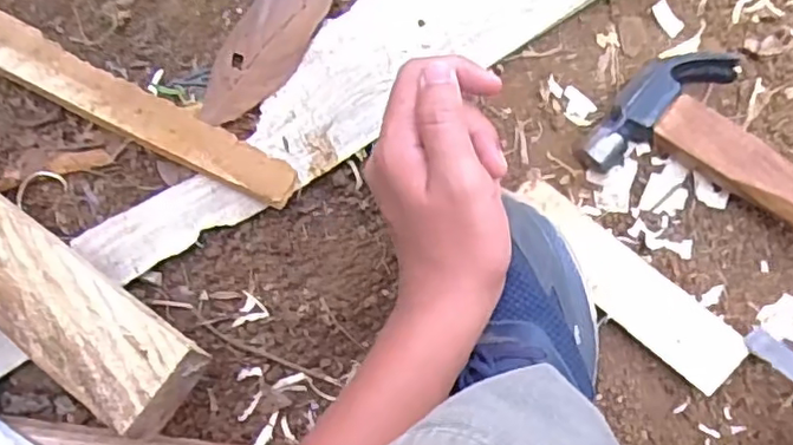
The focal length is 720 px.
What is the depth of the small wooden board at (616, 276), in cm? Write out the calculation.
Edges: (513, 194), (732, 371)
Physical size ≈ 16.5 cm
Apparent size = √((732 − 513)² + (371 − 194)²) = 282 px
Distance = focal length × physical size ÷ apparent size = 720 × 16.5 ÷ 282 = 42.1 cm
